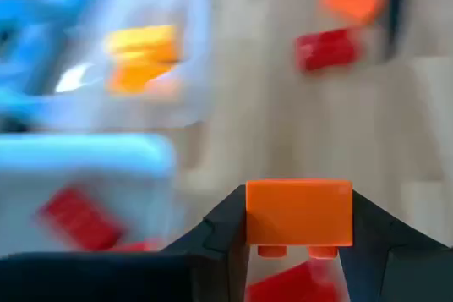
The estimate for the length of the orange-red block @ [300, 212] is thirty-one millimetres.
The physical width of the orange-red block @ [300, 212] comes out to nineteen millimetres.
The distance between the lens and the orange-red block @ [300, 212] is seventy-eight millimetres.
